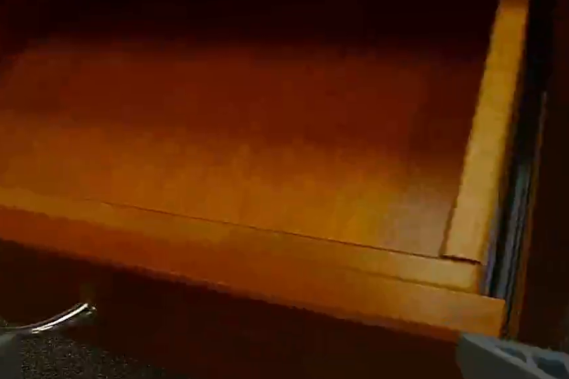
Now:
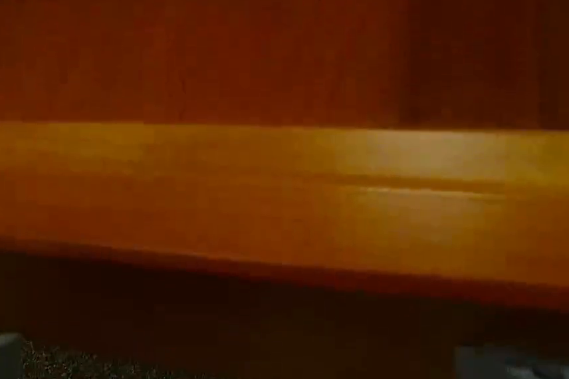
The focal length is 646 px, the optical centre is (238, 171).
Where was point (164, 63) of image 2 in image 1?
[279, 103]
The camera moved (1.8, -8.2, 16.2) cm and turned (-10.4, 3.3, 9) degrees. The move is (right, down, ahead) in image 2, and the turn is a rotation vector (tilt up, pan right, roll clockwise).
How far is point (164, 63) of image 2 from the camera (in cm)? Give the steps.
In image 1: (279, 103)
Lens distortion: small
Corrected for the turn = (279, 103) rotated by (10.4, -3.3, -9) degrees = (222, -21)
Shift in y = -21 - 63 = -84 px
Pixels from centre = -21 - 171 = -192 px
Depth = (focal length · move down - pixels from centre · move ahead) / shift = (646 · (-8.2) - (-192) · 16.2) / (-84) = (-5297.2 - (-3110.4)) / (-84) = -2186.8 / (-84) = 26.0 cm
